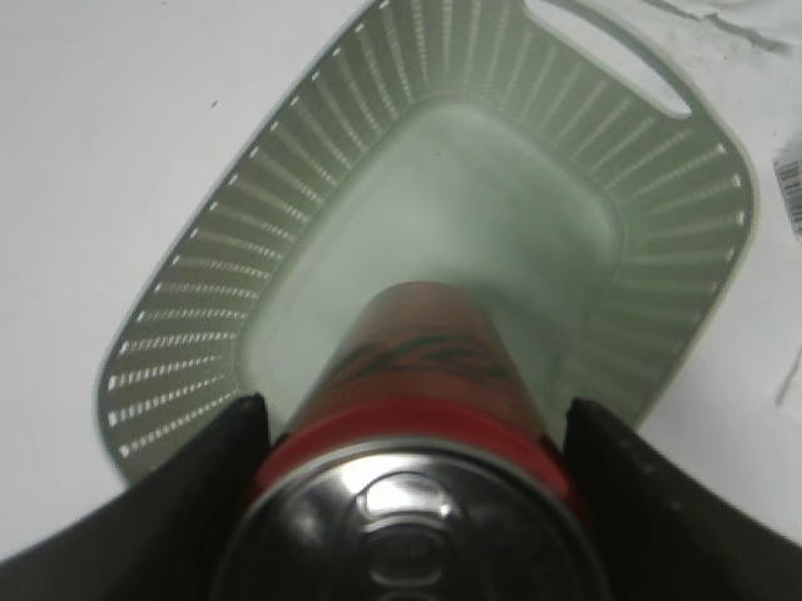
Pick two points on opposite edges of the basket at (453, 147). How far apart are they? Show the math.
True size: about 20.7 cm
Edges: (172, 249), (752, 189)
Size in pixels = sqrt((752 - 172)^2 + (249 - 189)^2) = 583 px
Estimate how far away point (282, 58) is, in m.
0.30
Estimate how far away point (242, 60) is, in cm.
30.1
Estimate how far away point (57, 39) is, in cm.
30.3
